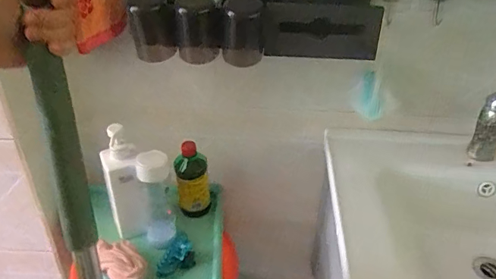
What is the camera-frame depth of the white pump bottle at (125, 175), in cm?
84.3
